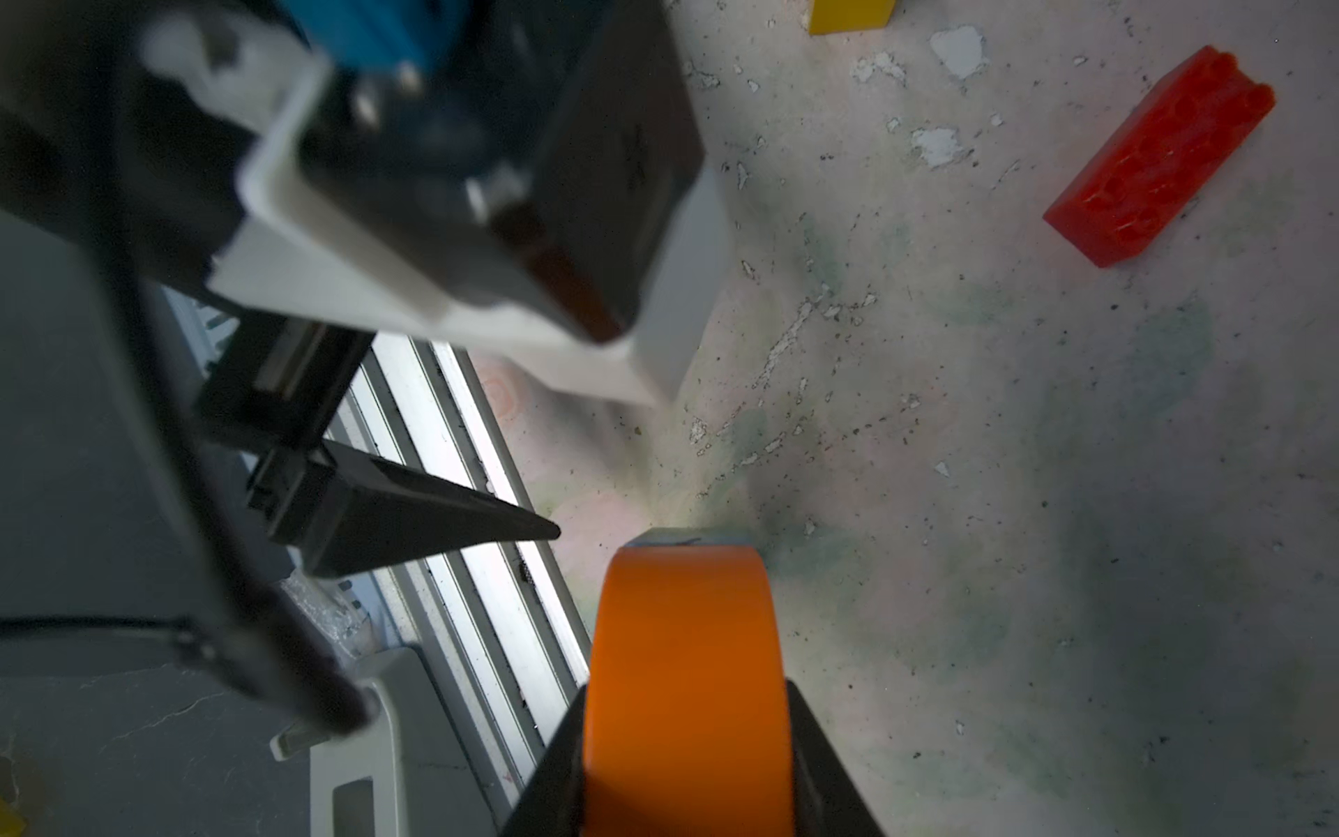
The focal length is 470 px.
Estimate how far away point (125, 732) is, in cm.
27.6
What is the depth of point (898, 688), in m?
0.221
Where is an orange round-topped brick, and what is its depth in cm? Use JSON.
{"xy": [685, 757], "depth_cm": 7.0}
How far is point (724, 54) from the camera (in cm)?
20.7
